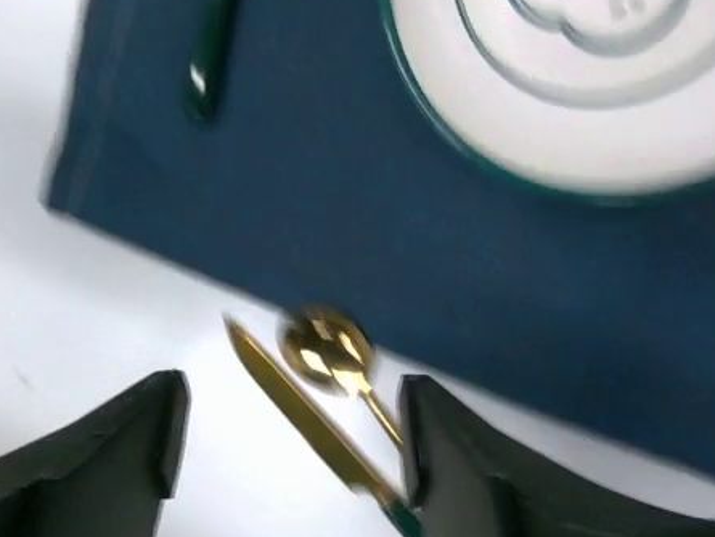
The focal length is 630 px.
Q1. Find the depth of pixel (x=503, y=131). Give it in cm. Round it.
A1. 26 centimetres

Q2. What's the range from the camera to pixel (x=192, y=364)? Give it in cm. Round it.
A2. 32 centimetres

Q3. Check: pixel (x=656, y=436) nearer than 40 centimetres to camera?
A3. yes

